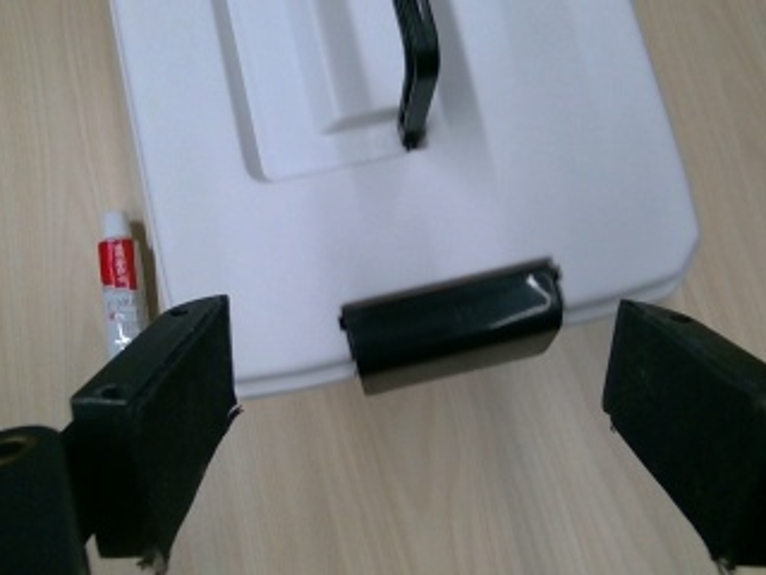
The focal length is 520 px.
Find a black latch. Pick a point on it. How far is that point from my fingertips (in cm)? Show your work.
Where the fingertips would meet: at (409, 317), depth ≈ 11.2 cm
Black latch: at (451, 324), depth ≈ 16.2 cm
Ahead = object depth - fingertip depth = 16.2 - 11.2 = 5.0 cm
Right of the fingertips ≈ 1.7 cm
Down from the fingertips ≈ 0.5 cm
Distance = √(ahead² + right² + down²) = √(5.0² + 1.7² + 0.5²) = 5.3 cm
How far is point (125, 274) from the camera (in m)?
0.29
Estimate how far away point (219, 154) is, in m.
0.17
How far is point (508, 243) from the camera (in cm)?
16.6
